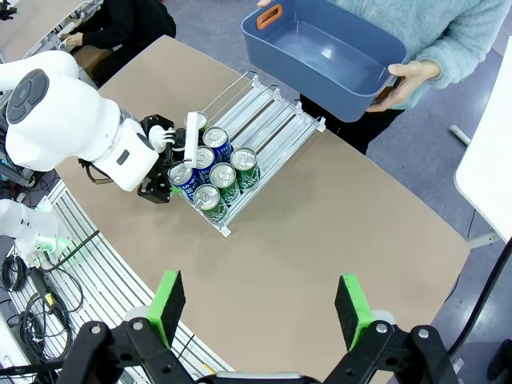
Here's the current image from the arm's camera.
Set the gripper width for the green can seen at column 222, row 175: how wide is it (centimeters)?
It's about 4.0 cm across.
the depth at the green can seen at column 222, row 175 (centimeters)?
I'd estimate 55.2 cm.
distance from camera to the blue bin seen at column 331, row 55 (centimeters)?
The blue bin seen at column 331, row 55 sits about 53.4 cm away.
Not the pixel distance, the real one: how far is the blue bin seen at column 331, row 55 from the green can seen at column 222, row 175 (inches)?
Approximately 13.3 in.
